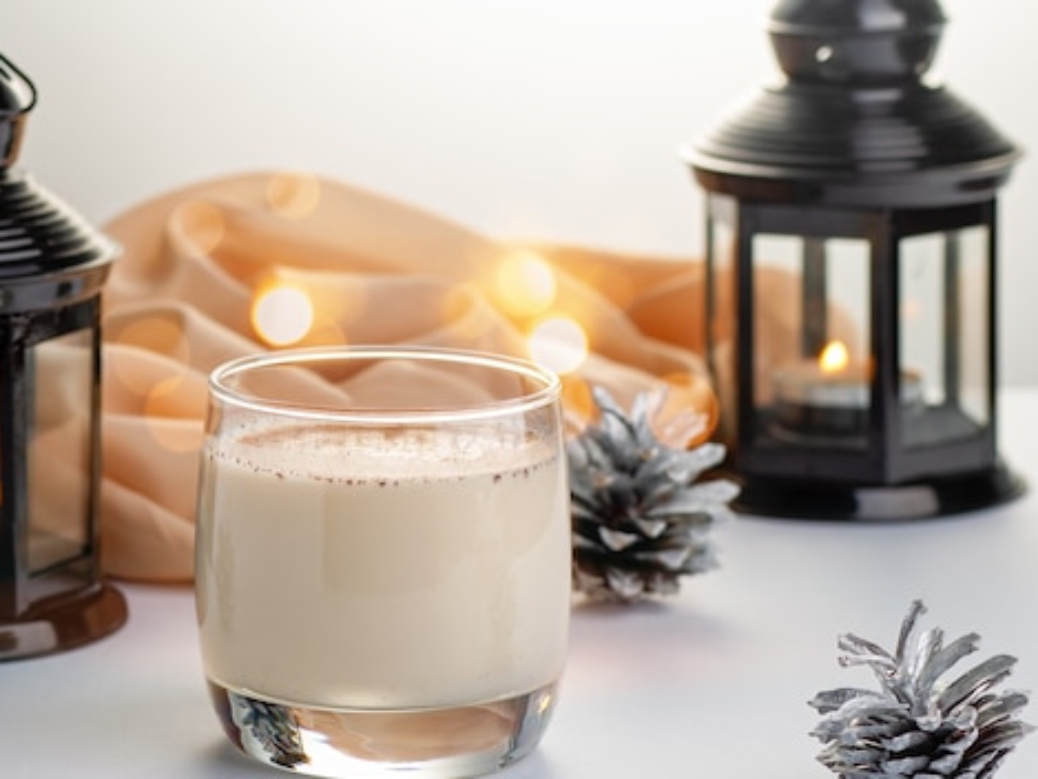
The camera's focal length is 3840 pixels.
Operator: Is the point at (448, 474) nearer to the point the photo was taken from than the white tealight candle at (831, 392)? (Y/N)
Robot: Y
Operator: Depth to the silver pine cone at (640, 503), please. Use millimeters.
Robot: 1097
Operator: Let me know the depth of the point at (244, 649). Use millimeters.
Robot: 947
Operator: Could you estimate how far the point at (428, 187) is from the camera in millimeters?
Robot: 1596
Operator: Compute the depth of the point at (326, 202) in camera coordinates. Use millimeters.
Robot: 1311
Operator: Quick check: how far is the silver pine cone at (640, 503) from the white tealight candle at (831, 392) in millimeters?
Robot: 130
